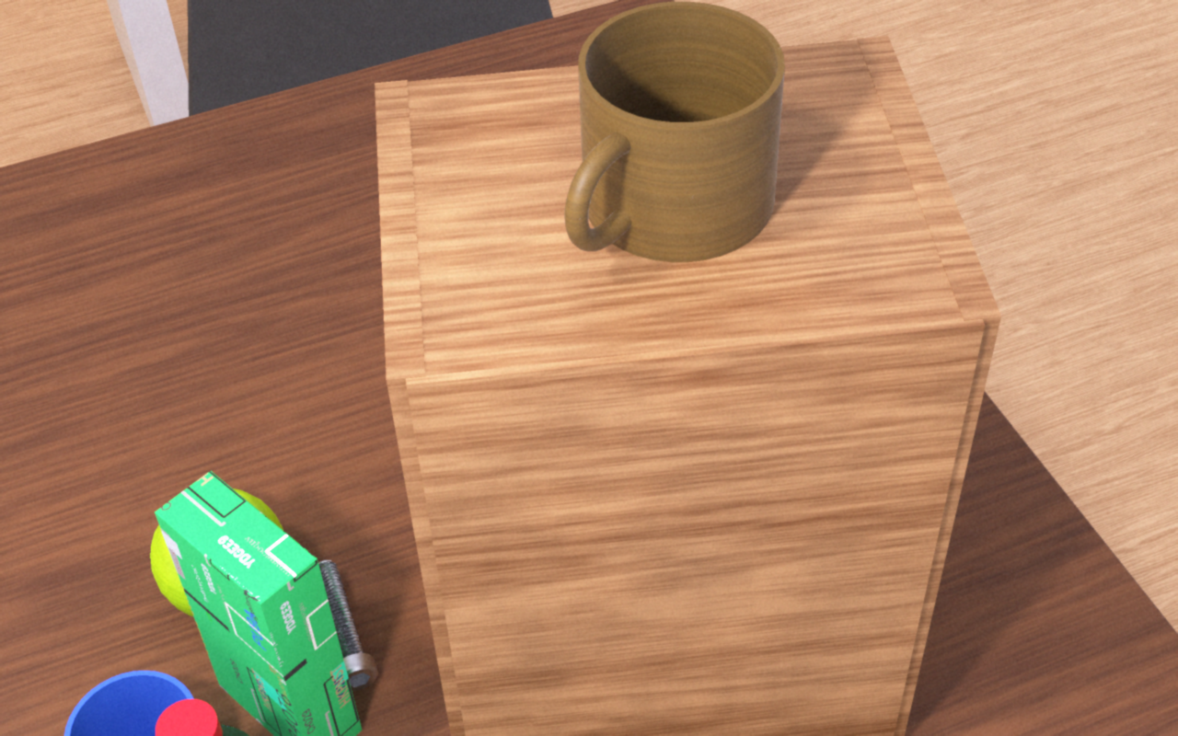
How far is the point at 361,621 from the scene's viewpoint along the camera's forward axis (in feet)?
3.34

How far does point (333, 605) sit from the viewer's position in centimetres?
100.3

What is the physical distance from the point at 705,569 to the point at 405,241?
219 millimetres

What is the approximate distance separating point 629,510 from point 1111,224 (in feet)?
5.83

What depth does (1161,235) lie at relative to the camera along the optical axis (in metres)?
2.32

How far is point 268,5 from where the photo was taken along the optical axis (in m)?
1.97

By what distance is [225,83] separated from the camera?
1869 millimetres

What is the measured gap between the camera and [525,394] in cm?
67.5

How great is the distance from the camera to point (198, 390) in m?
1.15

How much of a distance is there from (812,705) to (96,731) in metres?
0.40

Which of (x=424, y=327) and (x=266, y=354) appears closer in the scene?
(x=424, y=327)

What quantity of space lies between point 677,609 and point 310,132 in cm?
68.6

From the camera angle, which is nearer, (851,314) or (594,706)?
(851,314)

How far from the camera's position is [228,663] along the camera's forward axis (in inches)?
36.91

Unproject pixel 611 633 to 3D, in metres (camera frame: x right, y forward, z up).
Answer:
(0.011, 0.817, -0.135)

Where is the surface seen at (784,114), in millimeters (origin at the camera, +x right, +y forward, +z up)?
(94, 774, 122)

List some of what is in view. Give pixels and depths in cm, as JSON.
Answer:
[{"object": "mug", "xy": [676, 165], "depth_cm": 66.6}, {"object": "box", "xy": [259, 612], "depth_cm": 82.5}]

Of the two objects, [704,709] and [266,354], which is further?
[266,354]
